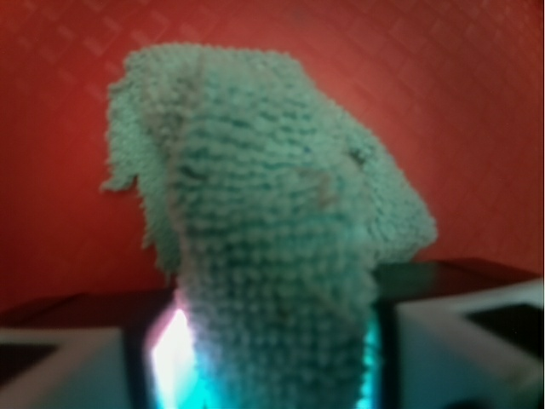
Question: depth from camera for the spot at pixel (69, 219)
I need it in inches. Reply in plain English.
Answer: The depth of the spot at pixel (69, 219) is 3 in.

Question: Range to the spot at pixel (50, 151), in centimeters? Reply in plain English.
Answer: The spot at pixel (50, 151) appears at a camera distance of 7 cm.

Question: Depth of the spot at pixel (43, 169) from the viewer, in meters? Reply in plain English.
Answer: The spot at pixel (43, 169) sits 0.07 m from the camera.

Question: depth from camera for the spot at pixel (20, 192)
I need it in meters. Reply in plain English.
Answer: From the lens, the spot at pixel (20, 192) is about 0.07 m away.

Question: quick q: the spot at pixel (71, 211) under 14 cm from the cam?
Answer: Yes

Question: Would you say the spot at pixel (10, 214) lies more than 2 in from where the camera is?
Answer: Yes

